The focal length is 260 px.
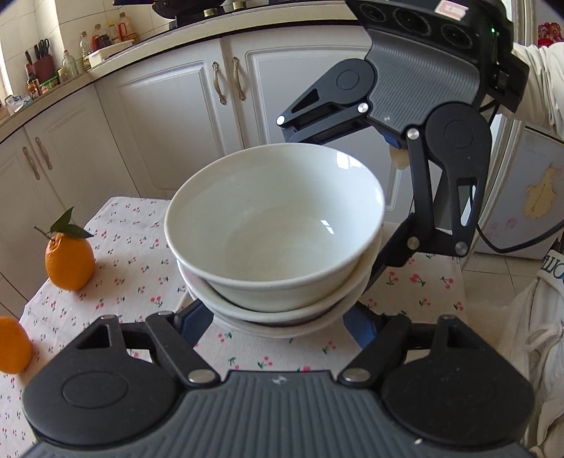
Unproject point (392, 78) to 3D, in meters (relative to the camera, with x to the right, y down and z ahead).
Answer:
(0.073, -0.102, 0.135)

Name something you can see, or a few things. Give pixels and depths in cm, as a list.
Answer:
- cherry-print tablecloth (134,267): 31.7 cm

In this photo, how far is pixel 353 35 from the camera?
50.7 centimetres

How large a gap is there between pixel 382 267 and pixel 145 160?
115.5 centimetres

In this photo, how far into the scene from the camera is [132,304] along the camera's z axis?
0.896ft

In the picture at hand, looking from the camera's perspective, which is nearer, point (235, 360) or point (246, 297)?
point (246, 297)

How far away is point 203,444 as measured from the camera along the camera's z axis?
36mm

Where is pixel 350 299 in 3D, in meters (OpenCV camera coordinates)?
(0.033, 0.029, 0.117)

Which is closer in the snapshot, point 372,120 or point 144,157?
point 372,120

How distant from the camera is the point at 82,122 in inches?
30.23

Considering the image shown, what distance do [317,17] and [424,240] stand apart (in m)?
0.626

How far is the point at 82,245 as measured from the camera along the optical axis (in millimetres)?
286

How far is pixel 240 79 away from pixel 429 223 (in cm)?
75.1

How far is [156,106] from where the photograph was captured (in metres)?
0.804

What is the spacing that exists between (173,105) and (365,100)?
2.805ft

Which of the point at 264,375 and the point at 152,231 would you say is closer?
the point at 264,375

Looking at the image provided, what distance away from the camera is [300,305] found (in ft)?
0.324

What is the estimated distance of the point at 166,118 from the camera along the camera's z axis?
837 millimetres
